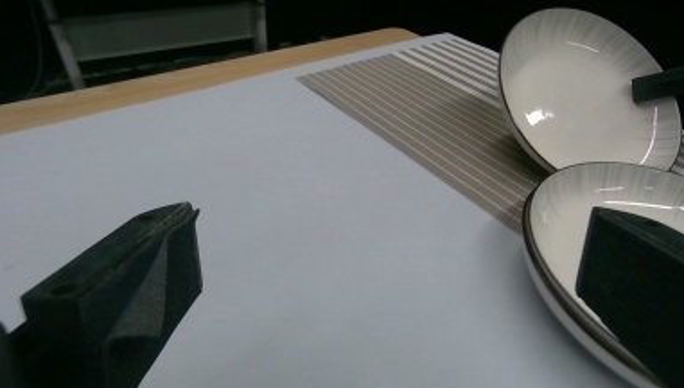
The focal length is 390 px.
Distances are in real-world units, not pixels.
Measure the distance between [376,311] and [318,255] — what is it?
52 millimetres

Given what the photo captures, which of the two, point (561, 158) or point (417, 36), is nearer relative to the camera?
point (561, 158)

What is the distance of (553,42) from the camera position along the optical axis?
368 millimetres

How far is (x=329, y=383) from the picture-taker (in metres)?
0.186

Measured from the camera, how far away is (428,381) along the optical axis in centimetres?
19.0

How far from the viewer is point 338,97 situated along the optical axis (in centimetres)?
40.7

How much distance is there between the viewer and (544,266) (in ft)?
0.678

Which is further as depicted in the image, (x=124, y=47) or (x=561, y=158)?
(x=124, y=47)

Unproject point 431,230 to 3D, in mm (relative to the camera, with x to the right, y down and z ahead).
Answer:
(63, 26, 272)

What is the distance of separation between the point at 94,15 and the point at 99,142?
4.495 feet

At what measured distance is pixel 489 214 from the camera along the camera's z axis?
29.0cm

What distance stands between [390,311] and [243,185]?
145 millimetres

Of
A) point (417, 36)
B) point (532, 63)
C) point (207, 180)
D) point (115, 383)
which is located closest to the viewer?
point (115, 383)

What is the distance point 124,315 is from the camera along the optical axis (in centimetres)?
6.3

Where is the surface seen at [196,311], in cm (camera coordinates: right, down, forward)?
(-7.9, 6.4, 21.0)

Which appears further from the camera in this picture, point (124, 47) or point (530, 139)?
point (124, 47)

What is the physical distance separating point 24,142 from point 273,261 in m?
0.240

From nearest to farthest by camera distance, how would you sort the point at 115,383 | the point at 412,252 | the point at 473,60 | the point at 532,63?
the point at 115,383, the point at 412,252, the point at 532,63, the point at 473,60

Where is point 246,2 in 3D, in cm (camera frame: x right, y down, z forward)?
(-39.9, -80.2, 164.7)

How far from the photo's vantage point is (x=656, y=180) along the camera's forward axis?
277 mm

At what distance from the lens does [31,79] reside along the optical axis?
137.4 centimetres

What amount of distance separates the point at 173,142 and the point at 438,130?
240 millimetres

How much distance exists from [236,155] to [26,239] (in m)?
0.147
